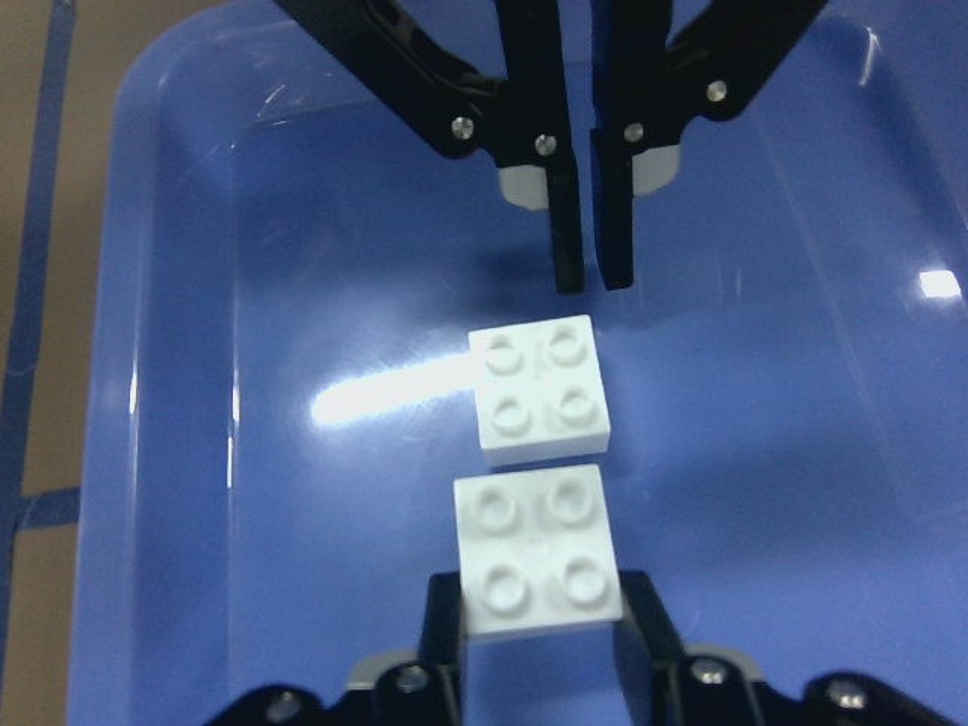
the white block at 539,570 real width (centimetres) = 3
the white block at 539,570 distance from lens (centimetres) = 14
